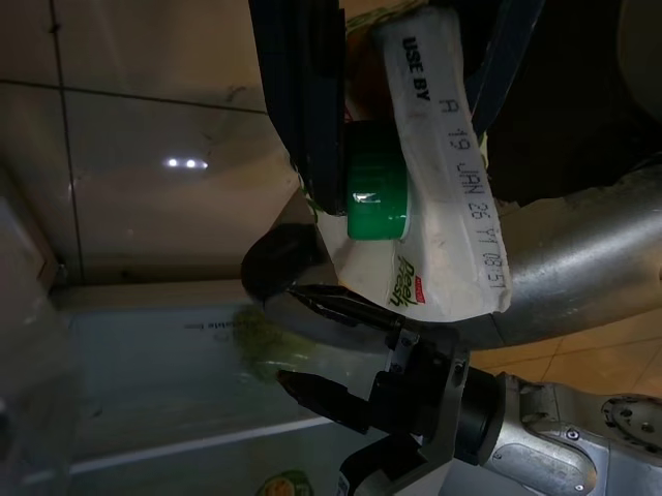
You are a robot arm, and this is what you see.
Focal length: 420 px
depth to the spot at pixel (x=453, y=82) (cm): 7
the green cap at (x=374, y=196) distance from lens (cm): 8
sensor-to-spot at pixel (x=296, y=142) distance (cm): 8
